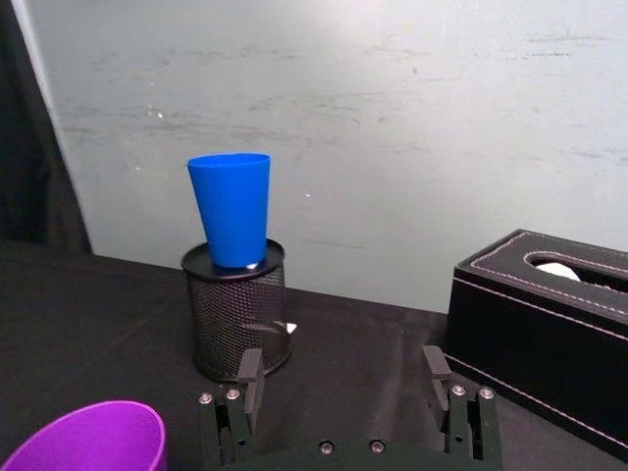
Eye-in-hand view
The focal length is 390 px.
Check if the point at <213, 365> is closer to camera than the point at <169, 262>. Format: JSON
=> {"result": true}
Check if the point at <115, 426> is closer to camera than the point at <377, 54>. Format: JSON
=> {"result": true}
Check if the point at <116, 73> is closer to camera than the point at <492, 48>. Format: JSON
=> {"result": false}
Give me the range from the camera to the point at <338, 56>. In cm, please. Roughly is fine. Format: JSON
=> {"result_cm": 62}
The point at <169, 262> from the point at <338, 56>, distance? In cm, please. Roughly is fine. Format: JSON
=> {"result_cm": 61}
